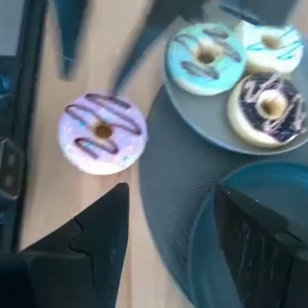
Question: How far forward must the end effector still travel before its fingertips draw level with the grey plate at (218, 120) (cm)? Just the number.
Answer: 19.4

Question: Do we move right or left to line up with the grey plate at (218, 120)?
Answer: right

